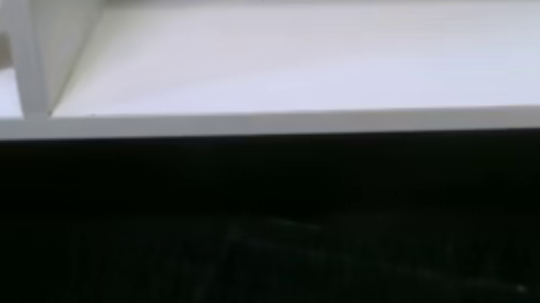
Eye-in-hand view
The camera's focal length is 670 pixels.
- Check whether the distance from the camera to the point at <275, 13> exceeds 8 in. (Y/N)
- Y
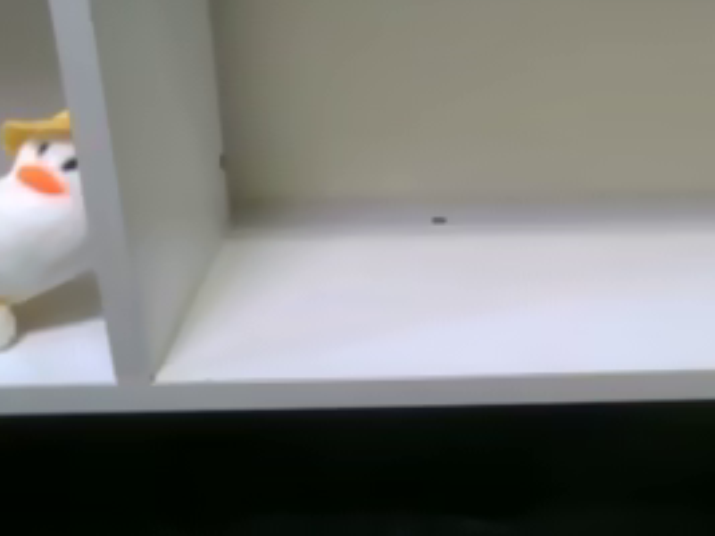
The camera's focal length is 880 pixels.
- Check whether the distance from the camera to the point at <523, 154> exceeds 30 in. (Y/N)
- N
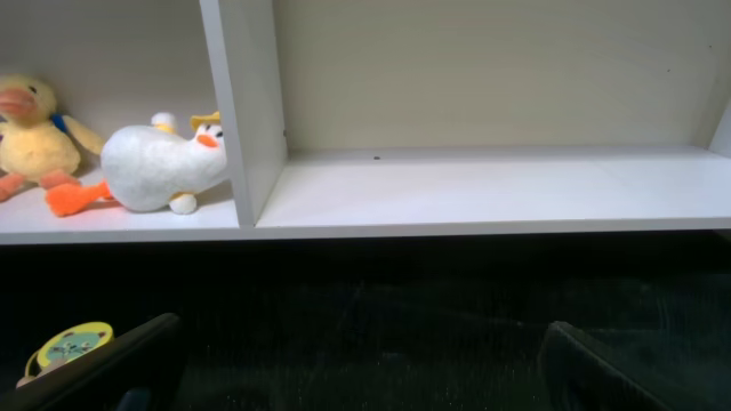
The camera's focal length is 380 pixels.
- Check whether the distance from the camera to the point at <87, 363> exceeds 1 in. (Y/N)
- Y
